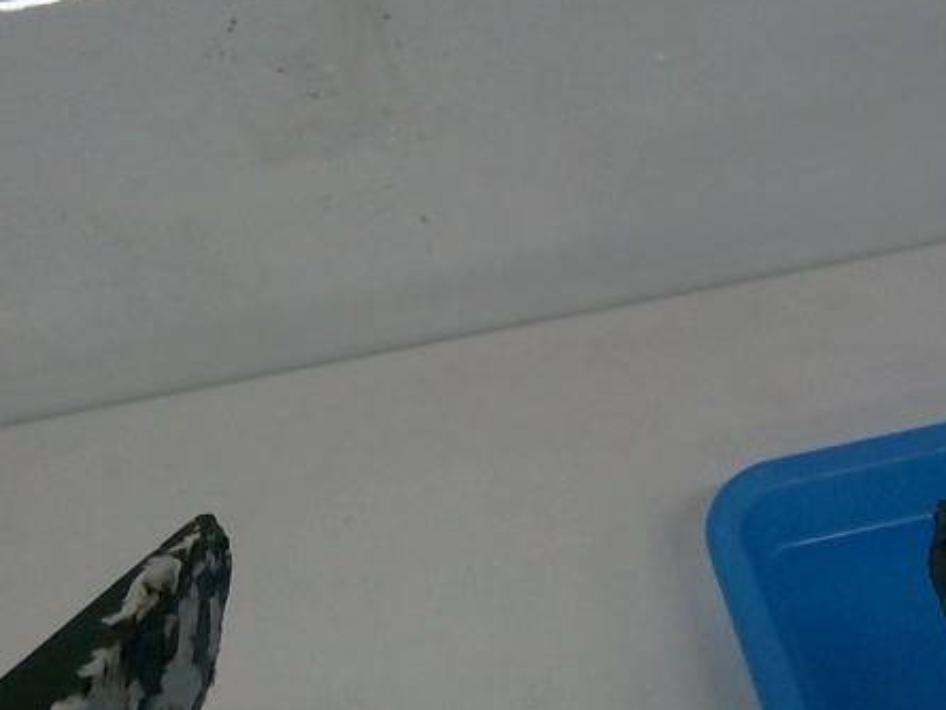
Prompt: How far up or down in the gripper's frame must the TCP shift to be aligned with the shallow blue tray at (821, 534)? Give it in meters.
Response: 0.173 down

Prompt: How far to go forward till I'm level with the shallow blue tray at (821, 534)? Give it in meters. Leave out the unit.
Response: 0.186

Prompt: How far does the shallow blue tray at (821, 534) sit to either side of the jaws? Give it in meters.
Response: 0.117 to the right

